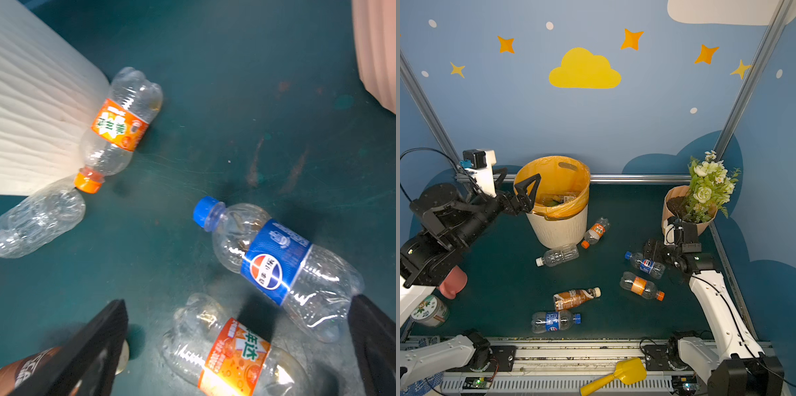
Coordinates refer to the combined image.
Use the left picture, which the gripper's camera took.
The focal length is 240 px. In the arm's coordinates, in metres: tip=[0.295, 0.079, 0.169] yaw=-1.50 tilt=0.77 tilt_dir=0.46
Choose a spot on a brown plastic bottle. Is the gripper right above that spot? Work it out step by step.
Brown plastic bottle: at (8, 379)
Where the gripper would land: (271, 273)
Offset right in the picture ≈ -0.297 m
Offset up in the picture ≈ -0.117 m
Picture right, in the arm's axes = (cos(yaw), sin(yaw)) = (cos(-1.50), sin(-1.50)) = (0.071, -0.997)
Picture up, in the arm's axes = (-sin(yaw), cos(yaw)) = (0.997, 0.071)
Move = offset right * picture right + offset up * picture up = -0.297 * (0.071, -0.997) + (-0.117) * (0.997, 0.071) = (-0.138, 0.288) m
Target = tip + move = (0.295, 0.079) + (-0.138, 0.288) = (0.157, 0.367) m
Length of the move = sqrt((-0.138)^2 + 0.288^2) = 0.319 m
Lined up (within 0.02 m)? 0.319 >= 0.02, so no
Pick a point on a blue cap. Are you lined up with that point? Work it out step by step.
Blue cap: at (204, 211)
Where the gripper would land: (271, 273)
Offset right in the picture ≈ -0.067 m
Offset up in the picture ≈ 0.050 m
Picture right, in the arm's axes = (cos(yaw), sin(yaw)) = (cos(-1.50), sin(-1.50)) = (0.071, -0.997)
Picture up, in the arm's axes = (-sin(yaw), cos(yaw)) = (0.997, 0.071)
Move = offset right * picture right + offset up * picture up = -0.067 * (0.071, -0.997) + 0.050 * (0.997, 0.071) = (0.045, 0.070) m
Target = tip + move = (0.295, 0.079) + (0.045, 0.070) = (0.340, 0.149) m
Length of the move = sqrt(0.045^2 + 0.070^2) = 0.083 m
Lined up (within 0.02 m)? 0.083 >= 0.02, so no
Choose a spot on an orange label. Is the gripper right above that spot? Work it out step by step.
Orange label: at (237, 358)
Where the gripper would land: (271, 273)
Offset right in the picture ≈ -0.029 m
Offset up in the picture ≈ -0.061 m
Picture right, in the arm's axes = (cos(yaw), sin(yaw)) = (cos(-1.50), sin(-1.50)) = (0.071, -0.997)
Picture up, in the arm's axes = (-sin(yaw), cos(yaw)) = (0.997, 0.071)
Move = offset right * picture right + offset up * picture up = -0.029 * (0.071, -0.997) + (-0.061) * (0.997, 0.071) = (-0.063, 0.025) m
Target = tip + move = (0.295, 0.079) + (-0.063, 0.025) = (0.232, 0.104) m
Length of the move = sqrt((-0.063)^2 + 0.025^2) = 0.068 m
Lined up (within 0.02 m)? 0.068 >= 0.02, so no
